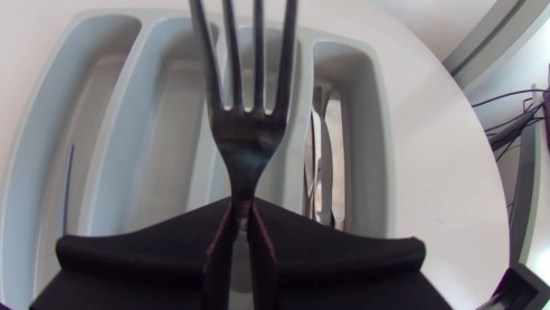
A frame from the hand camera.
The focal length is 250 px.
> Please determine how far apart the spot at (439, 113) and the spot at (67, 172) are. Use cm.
approx 41.5 centimeters
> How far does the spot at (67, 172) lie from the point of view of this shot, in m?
It's 0.165 meters away.
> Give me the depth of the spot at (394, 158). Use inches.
6.7 inches or so.
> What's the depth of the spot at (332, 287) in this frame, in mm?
50 millimeters from the camera.
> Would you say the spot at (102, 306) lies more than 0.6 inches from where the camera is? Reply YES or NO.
YES
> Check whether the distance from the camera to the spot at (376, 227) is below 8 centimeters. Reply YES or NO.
NO
